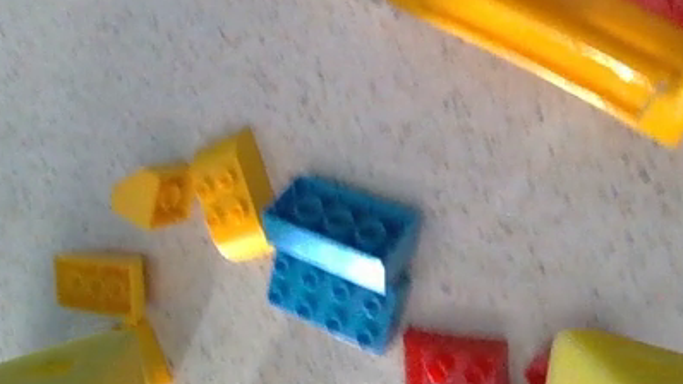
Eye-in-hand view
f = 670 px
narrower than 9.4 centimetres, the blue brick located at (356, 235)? yep
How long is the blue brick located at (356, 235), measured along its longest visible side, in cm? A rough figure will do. roughly 7 centimetres
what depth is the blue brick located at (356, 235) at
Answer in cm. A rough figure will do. roughly 29 centimetres
